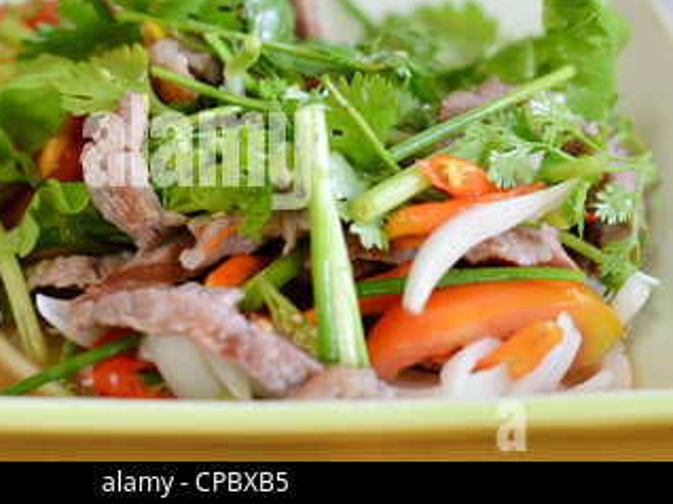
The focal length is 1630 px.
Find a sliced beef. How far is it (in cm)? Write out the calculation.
Position in the image: (204, 329)
Edges: (73, 301), (320, 367)
Span in pixels = √((320 − 73)² + (367 − 301)²) = 256 px
Actual span ≈ 5.3 cm
Distance from the camera = focal length × actual span / span in pixels = 1630 × 5.3 / 256 = 33.7 cm
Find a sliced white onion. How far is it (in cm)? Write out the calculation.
Position in the image: (473, 236)
Edges: (403, 295), (578, 181)
Span in pixels = √((578 − 403)² + (295 − 181)²) = 209 px
Actual span ≈ 4.5 cm
Distance from the camera = focal length × actual span / span in pixels = 1630 × 4.5 / 209 = 35.1 cm
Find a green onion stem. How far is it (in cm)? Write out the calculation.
Position in the image: (329, 253)
Edges: (310, 106), (346, 365)
Span in pixels = √((346 − 310)² + (365 − 106)²) = 261 px
Actual span ≈ 5.4 cm
Distance from the camera = focal length × actual span / span in pixels = 1630 × 5.4 / 261 = 33.7 cm
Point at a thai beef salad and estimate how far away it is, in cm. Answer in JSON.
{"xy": [252, 187], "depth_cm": 35.2}
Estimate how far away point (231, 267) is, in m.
0.362
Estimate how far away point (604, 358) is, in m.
0.363
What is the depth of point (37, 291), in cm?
38.9
